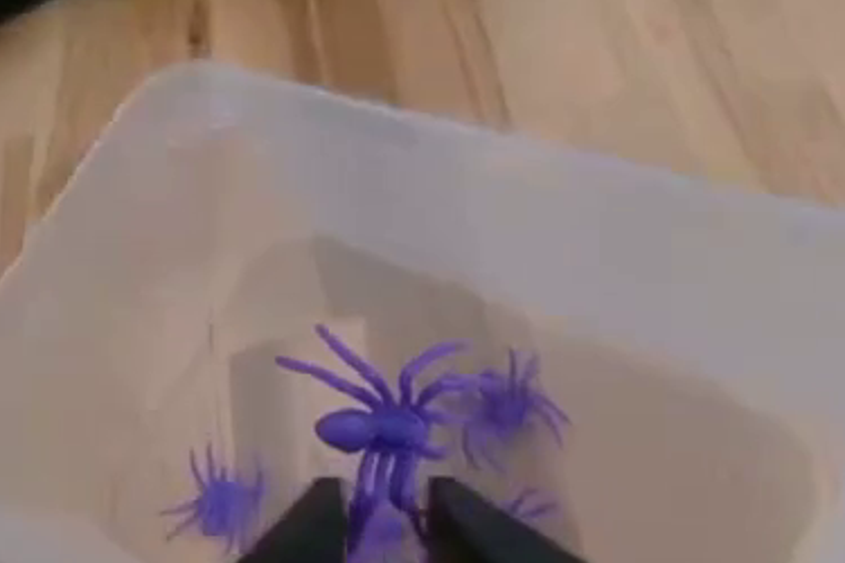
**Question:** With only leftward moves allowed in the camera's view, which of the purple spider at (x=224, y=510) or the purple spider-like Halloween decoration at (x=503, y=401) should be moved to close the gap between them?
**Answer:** the purple spider-like Halloween decoration

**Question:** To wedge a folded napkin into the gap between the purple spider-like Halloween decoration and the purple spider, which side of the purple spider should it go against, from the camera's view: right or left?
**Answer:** right

